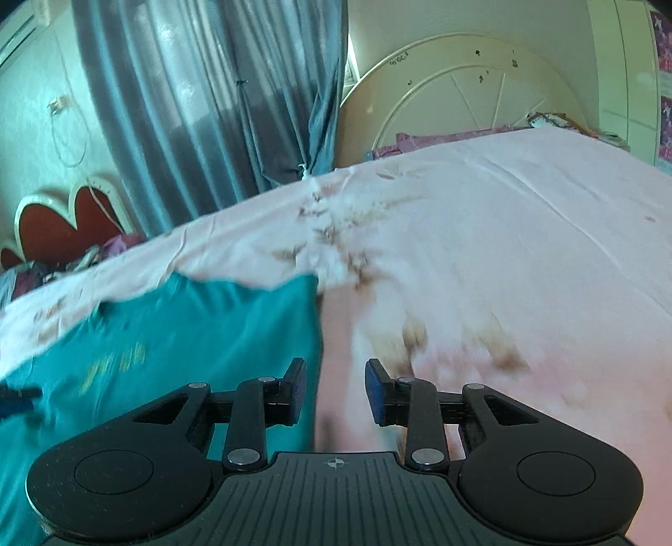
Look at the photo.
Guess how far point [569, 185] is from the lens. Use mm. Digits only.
343

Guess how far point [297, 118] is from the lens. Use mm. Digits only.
1365

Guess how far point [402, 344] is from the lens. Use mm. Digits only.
234

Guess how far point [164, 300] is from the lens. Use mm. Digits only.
356

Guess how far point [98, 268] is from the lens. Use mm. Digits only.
524

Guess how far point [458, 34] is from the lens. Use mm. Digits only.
1157

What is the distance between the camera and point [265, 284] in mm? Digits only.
343

